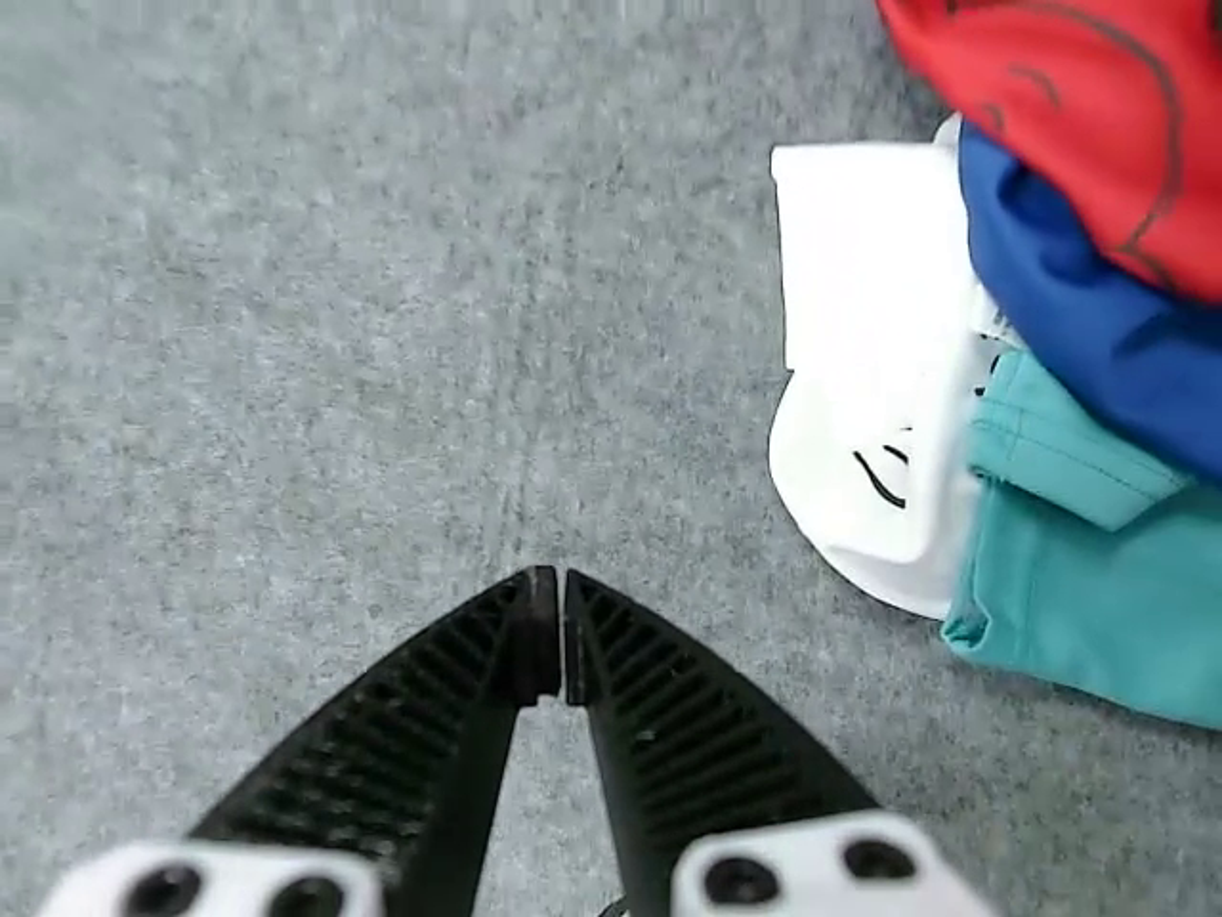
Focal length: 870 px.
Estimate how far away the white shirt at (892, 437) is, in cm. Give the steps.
Actual span ≈ 13.5 cm
Endpoints: (890, 604), (896, 143)
Span in pixels = √((896 − 890)² + (604 − 143)²) = 461 px
Depth = focal length × actual span / span in pixels = 870 × 13.5 / 461 = 25.5 cm
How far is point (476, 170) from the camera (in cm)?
29.0
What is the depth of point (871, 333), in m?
0.260
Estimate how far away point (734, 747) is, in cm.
9.2
